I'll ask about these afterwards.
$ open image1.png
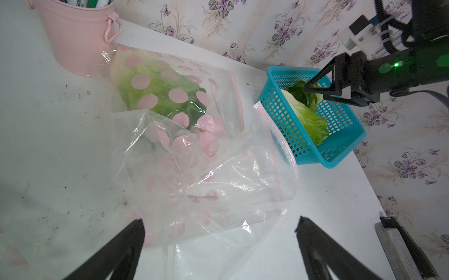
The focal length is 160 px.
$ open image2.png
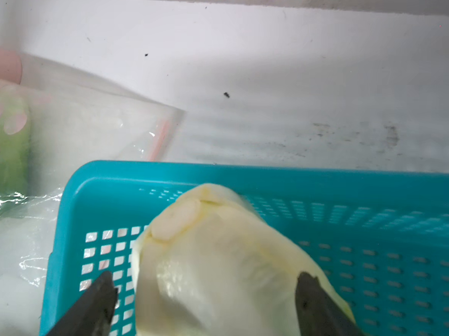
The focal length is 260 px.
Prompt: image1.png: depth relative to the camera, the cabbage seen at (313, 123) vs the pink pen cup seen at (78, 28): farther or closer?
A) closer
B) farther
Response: B

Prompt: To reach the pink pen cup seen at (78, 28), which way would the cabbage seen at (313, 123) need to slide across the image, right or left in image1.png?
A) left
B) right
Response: A

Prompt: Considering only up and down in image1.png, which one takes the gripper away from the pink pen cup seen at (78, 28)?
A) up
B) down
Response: B

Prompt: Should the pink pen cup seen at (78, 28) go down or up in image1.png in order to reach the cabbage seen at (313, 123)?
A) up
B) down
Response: B

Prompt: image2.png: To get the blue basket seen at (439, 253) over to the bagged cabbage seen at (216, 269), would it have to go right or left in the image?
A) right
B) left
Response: B

